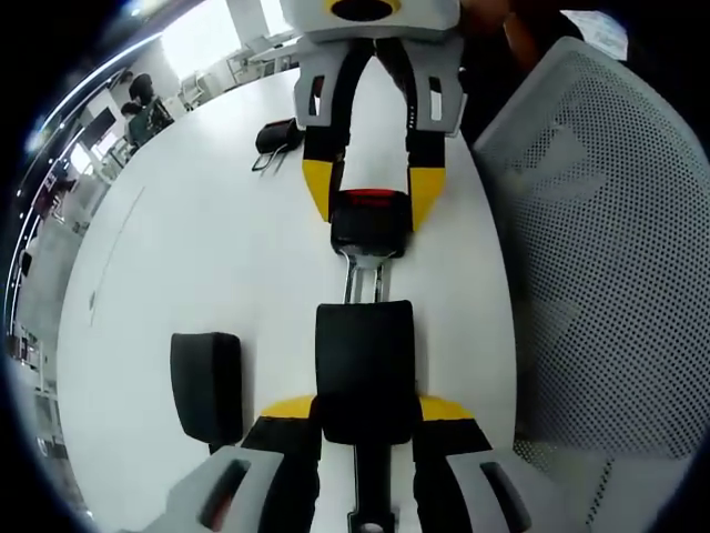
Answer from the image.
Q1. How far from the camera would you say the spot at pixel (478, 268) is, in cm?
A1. Roughly 15 cm from the viewpoint.

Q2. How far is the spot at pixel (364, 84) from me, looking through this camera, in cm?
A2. Somewhere near 28 cm.

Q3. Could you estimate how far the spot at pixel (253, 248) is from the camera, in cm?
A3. It's 17 cm away.

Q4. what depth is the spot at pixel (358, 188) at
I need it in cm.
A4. Estimated at 18 cm.

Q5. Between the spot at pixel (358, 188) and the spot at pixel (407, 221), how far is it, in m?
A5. 0.06 m

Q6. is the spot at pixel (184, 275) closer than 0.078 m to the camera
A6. No

